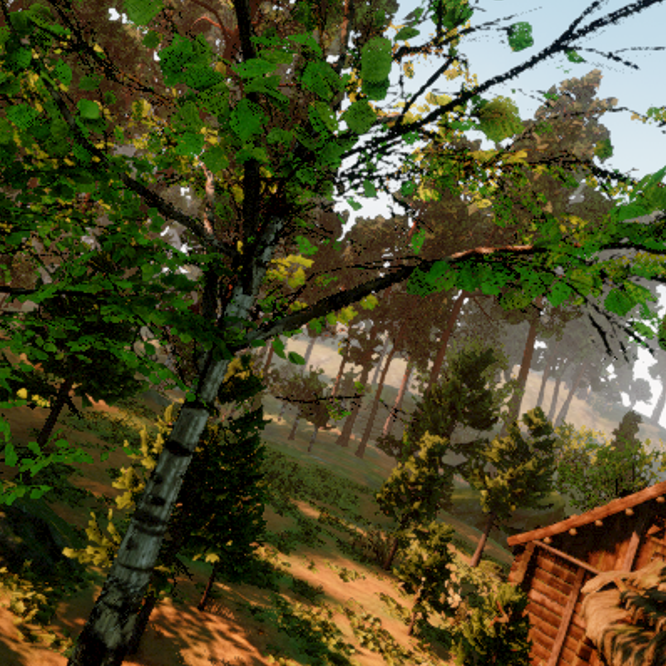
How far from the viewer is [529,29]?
5.35 metres

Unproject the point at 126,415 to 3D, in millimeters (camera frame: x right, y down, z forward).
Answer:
(-11143, 4436, 28315)

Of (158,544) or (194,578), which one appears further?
(194,578)

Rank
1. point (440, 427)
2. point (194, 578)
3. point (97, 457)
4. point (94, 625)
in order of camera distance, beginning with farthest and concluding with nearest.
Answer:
point (440, 427) > point (97, 457) > point (194, 578) > point (94, 625)

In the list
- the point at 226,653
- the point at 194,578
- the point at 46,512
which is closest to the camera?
the point at 226,653

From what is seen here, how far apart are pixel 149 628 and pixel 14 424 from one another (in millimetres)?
13753

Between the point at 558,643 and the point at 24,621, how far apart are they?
15955 mm

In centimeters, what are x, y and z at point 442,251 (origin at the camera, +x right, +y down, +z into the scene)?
(1129, -849, 5627)

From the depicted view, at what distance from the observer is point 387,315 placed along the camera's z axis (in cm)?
5449

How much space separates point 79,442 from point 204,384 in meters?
19.5

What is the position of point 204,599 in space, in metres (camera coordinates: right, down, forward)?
(-3.24, 6.69, 13.41)

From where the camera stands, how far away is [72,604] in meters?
11.3

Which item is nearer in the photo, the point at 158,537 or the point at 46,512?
the point at 158,537

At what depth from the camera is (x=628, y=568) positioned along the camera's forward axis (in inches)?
692

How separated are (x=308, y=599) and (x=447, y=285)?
15068mm

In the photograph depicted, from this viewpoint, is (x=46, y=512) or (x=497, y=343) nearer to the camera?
(x=46, y=512)

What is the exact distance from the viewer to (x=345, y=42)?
671 centimetres

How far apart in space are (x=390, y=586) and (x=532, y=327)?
5282 cm

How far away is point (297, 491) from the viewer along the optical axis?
30582 millimetres

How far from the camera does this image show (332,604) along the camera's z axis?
17.2m

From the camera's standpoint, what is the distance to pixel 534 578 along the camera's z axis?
19048 millimetres

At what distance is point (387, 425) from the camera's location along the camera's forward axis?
67097 mm

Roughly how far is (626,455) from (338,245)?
30128 millimetres
